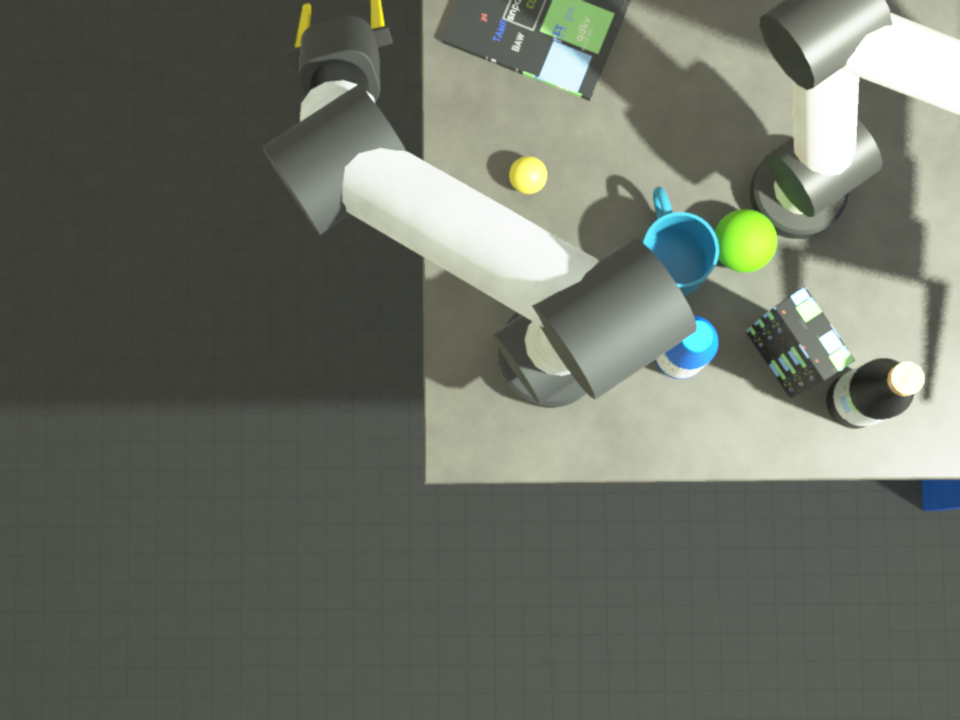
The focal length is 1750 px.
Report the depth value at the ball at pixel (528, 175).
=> 6.0 ft
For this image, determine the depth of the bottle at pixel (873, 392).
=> 5.5 ft
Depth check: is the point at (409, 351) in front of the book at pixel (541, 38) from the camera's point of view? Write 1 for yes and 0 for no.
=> 0
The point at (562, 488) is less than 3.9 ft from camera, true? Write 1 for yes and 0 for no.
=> 0
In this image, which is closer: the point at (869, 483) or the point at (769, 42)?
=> the point at (769, 42)
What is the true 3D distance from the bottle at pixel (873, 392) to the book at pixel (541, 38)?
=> 1.7 ft
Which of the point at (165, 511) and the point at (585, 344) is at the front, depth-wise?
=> the point at (585, 344)
